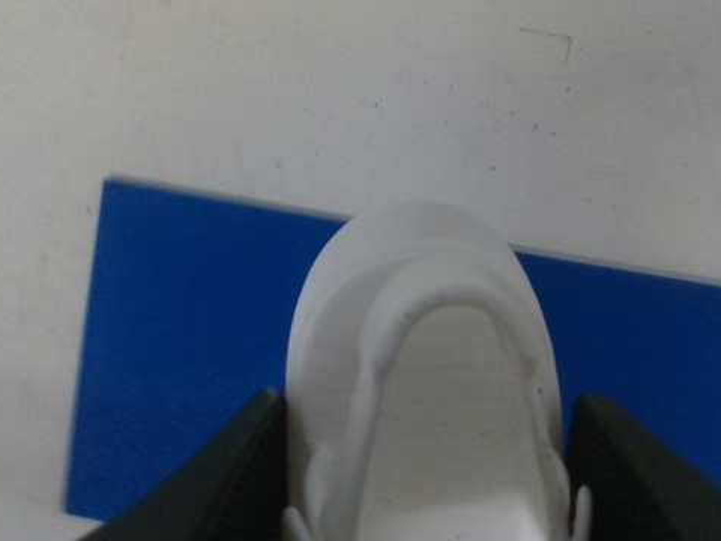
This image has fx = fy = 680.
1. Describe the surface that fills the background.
A pale, whitish surface with small dark marks.
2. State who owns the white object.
Can't tell from the photo.
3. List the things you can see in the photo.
A white rounded object with a raised rim, a flat blue rectangle, a pale marked surface and dark gripper fingers.
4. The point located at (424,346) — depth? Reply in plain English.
Maybe 4.4 inches.
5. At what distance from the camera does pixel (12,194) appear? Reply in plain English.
The camera is 7.6 inches from pixel (12,194).
